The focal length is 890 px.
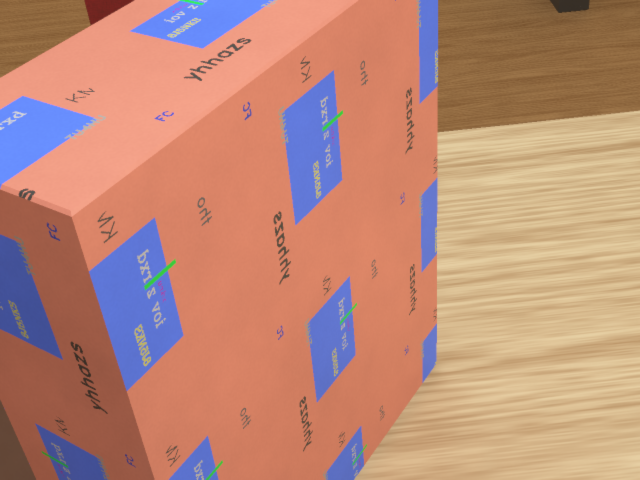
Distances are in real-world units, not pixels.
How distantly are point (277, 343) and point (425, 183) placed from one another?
95 millimetres

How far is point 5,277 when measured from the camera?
0.691ft

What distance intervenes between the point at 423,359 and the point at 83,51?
0.681 feet

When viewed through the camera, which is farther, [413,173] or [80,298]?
[413,173]

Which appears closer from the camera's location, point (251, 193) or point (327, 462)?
point (251, 193)

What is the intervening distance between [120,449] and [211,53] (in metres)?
0.10

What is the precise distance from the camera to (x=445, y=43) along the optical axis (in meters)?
2.27

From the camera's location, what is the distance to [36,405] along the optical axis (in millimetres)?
247

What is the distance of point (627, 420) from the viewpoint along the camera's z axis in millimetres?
367

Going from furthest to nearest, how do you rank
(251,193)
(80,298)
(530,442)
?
(530,442) → (251,193) → (80,298)

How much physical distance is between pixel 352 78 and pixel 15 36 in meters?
2.47

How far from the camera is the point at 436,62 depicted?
0.999 feet

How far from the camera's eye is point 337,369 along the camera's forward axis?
30.8cm

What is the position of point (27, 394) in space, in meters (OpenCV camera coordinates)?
(-0.081, 0.043, 0.246)

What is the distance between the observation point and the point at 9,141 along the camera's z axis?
201 millimetres

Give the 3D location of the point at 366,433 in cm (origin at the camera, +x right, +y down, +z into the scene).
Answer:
(1.8, 7.6, 34.9)

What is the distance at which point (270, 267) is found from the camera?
24.9 centimetres

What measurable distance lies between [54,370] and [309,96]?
0.10m

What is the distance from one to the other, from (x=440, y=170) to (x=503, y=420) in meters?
0.19

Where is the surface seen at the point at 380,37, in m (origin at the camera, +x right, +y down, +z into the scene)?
(0.018, -0.060, 0.265)

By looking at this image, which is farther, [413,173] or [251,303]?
[413,173]

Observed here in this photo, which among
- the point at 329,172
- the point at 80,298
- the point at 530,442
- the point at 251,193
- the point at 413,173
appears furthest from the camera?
the point at 530,442

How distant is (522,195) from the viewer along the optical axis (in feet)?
1.62
